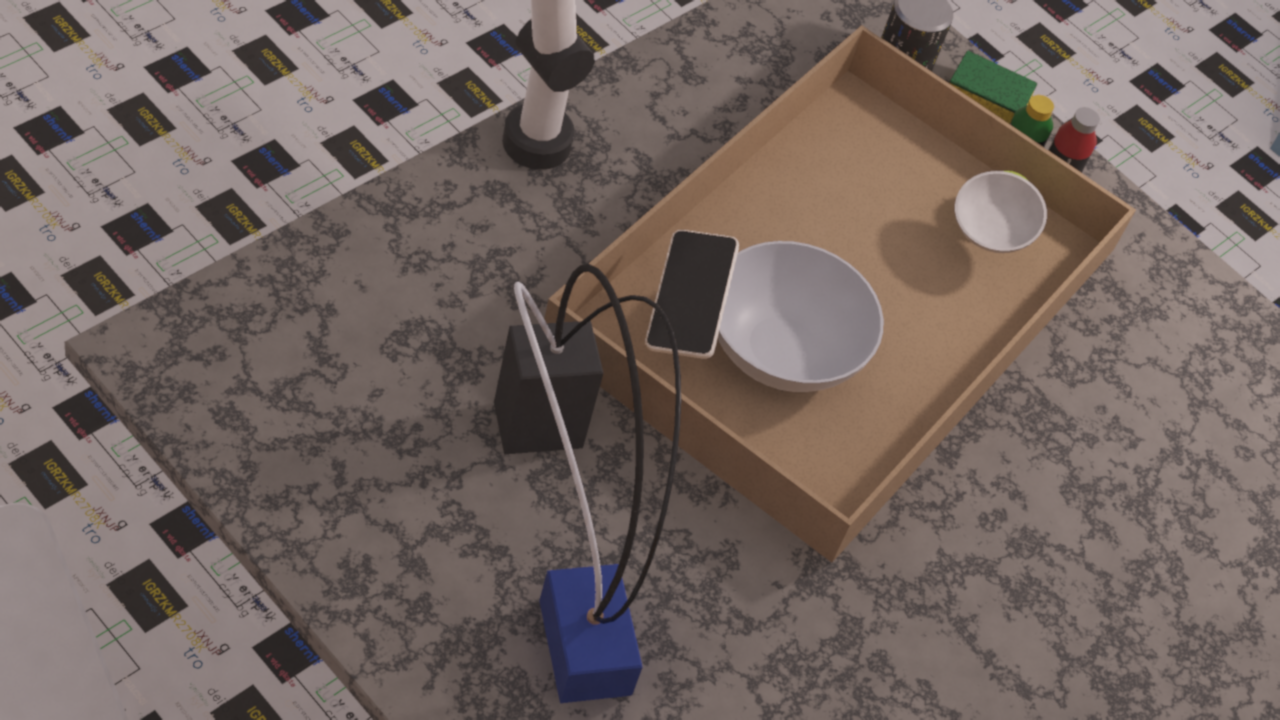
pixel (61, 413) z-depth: 3.15 m
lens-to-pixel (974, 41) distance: 3.97 m
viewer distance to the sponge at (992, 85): 2.60 m
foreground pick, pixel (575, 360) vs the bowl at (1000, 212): pixel (575, 360)
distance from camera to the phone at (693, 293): 2.28 m
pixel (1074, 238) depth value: 2.52 m
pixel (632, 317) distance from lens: 2.34 m
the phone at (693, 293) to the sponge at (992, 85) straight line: 0.56 m
